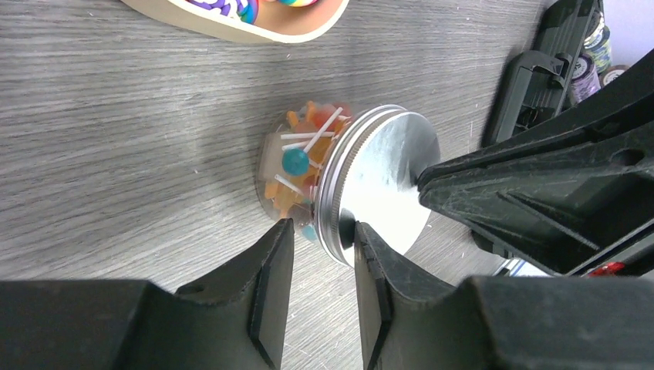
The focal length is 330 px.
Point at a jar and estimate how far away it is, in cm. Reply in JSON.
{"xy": [346, 157], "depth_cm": 13.8}
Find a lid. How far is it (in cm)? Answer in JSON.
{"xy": [385, 150], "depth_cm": 14.8}
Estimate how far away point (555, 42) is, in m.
0.399
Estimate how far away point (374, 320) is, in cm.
7.9
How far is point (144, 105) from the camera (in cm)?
13.6
